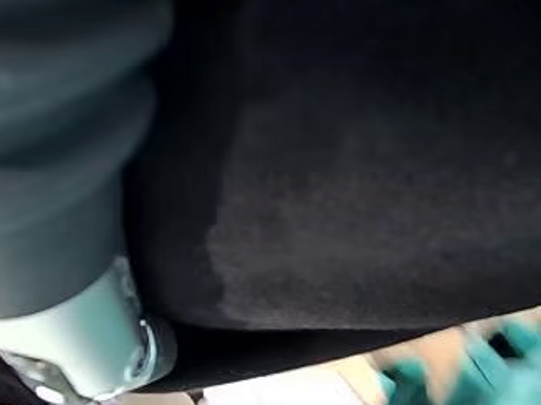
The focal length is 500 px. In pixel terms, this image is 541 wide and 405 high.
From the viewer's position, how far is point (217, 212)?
0.098 m

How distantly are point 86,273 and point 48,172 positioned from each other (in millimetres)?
24

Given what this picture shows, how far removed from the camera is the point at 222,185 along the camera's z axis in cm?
9.8

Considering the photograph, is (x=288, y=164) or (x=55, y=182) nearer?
(x=55, y=182)

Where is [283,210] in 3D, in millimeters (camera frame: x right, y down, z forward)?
(3, 2, 127)

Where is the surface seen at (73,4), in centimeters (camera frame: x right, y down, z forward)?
(-2.2, -2.2, 5.8)

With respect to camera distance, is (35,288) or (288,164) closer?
(35,288)

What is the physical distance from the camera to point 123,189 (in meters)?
0.090

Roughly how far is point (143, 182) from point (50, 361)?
43 mm

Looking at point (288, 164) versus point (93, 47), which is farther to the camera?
point (288, 164)

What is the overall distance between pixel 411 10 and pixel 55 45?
81 millimetres

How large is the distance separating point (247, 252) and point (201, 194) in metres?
0.032

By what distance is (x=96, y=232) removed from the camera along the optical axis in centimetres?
8.4

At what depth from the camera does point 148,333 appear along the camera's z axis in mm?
106

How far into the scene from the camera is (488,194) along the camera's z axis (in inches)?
4.88

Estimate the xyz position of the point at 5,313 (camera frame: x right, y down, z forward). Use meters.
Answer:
(-0.047, 0.020, 0.086)

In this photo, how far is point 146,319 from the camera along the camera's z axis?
106 millimetres

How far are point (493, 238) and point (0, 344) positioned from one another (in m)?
0.116

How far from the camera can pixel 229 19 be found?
0.102 meters

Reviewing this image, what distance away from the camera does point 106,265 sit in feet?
0.298
